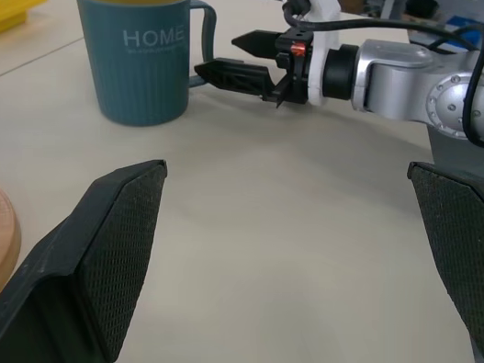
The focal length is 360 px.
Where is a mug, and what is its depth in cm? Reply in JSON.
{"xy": [140, 46], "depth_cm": 25.6}
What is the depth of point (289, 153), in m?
0.30
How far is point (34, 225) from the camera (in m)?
0.21
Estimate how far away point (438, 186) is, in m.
0.09
